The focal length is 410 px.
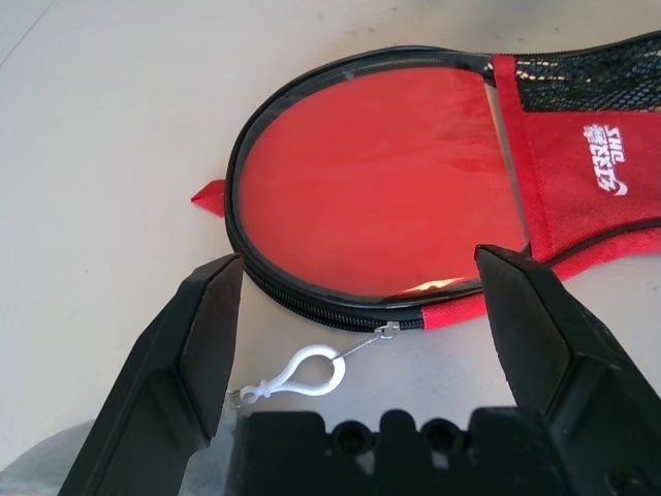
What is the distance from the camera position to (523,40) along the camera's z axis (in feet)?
0.85

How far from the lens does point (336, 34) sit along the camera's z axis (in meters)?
0.29

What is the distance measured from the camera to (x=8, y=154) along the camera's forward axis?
0.947 feet

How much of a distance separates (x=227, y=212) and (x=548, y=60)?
192 millimetres

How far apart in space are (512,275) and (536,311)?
0.01 m

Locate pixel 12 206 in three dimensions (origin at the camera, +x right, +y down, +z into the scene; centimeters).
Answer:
(-20.6, -2.9, 26.3)

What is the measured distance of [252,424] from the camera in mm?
64

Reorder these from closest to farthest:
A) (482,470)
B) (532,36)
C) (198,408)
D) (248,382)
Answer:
(482,470), (198,408), (248,382), (532,36)

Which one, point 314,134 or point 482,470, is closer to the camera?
point 482,470

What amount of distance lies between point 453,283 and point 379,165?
7.7 centimetres

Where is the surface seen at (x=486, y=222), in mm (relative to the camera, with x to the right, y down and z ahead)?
(74, -13, 194)

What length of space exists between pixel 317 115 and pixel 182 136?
93 millimetres

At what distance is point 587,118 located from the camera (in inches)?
8.03

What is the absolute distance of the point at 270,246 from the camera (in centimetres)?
20.7

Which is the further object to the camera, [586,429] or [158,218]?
[158,218]

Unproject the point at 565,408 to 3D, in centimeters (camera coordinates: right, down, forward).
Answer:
(4.5, 3.0, 7.7)

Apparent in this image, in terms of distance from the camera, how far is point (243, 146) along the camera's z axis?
239 millimetres

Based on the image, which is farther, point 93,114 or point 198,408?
point 93,114

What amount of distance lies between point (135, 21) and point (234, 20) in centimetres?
9.4

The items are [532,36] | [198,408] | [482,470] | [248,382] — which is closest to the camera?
[482,470]

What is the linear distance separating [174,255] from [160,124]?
0.11 metres

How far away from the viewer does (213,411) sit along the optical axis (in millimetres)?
91

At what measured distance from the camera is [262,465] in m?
0.06
